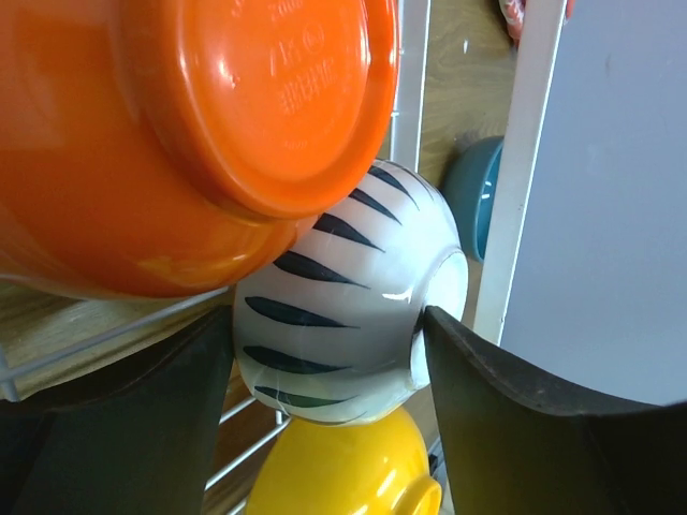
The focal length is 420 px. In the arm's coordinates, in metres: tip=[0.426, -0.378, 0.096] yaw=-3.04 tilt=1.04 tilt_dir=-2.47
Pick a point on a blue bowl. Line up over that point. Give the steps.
Blue bowl: at (468, 187)
Going straight down, the gripper lands at: (328, 315)
Offset right in the image ≈ 0.230 m
Offset up in the image ≈ 0.001 m
Image right, in the arm's axes = (cos(yaw), sin(yaw)) = (cos(-3.04), sin(-3.04)) = (-0.995, -0.101)
Image up, in the arm's axes = (-sin(yaw), cos(yaw)) = (0.101, -0.995)
Move = offset right × image right + offset up × image up = 0.230 × (-0.995, -0.101) + 0.001 × (0.101, -0.995) = (-0.229, -0.024) m
Goal = tip + move = (0.426, -0.378) + (-0.229, -0.024) = (0.197, -0.402) m
Length of the move = √((-0.229)² + (-0.024)²) = 0.230 m
Already lined up (within 0.02 m)? 0.230 ≥ 0.02, so no
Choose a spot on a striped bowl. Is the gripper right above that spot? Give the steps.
Striped bowl: at (330, 340)
Going straight down, the gripper lands at: (328, 315)
Offset right in the image ≈ -0.019 m
Offset up in the image ≈ 0.006 m (measured in the arm's xy plane; from this camera angle, the point appears below the landing spot)
Image right, in the arm's axes = (cos(yaw), sin(yaw)) = (cos(-3.04), sin(-3.04)) = (-0.995, -0.101)
Image up, in the arm's axes = (-sin(yaw), cos(yaw)) = (0.101, -0.995)
Move = offset right × image right + offset up × image up = -0.019 × (-0.995, -0.101) + 0.006 × (0.101, -0.995) = (0.020, -0.004) m
Goal = tip + move = (0.426, -0.378) + (0.020, -0.004) = (0.446, -0.382) m
Length of the move = √(0.020² + (-0.004)²) = 0.02040 m
Lined up (within 0.02 m)? 0.02040 ≥ 0.02, so no
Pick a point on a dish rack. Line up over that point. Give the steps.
Dish rack: at (538, 47)
Going straight down, the gripper lands at: (328, 315)
Offset right in the image ≈ 0.087 m
Offset up in the image ≈ 0.090 m
Image right, in the arm's axes = (cos(yaw), sin(yaw)) = (cos(-3.04), sin(-3.04)) = (-0.995, -0.101)
Image up, in the arm's axes = (-sin(yaw), cos(yaw)) = (0.101, -0.995)
Move = offset right × image right + offset up × image up = 0.087 × (-0.995, -0.101) + 0.090 × (0.101, -0.995) = (-0.077, -0.098) m
Goal = tip + move = (0.426, -0.378) + (-0.077, -0.098) = (0.349, -0.476) m
Length of the move = √((-0.077)² + (-0.098)²) = 0.125 m
Already lined up (within 0.02 m)? 0.125 ≥ 0.02, so no
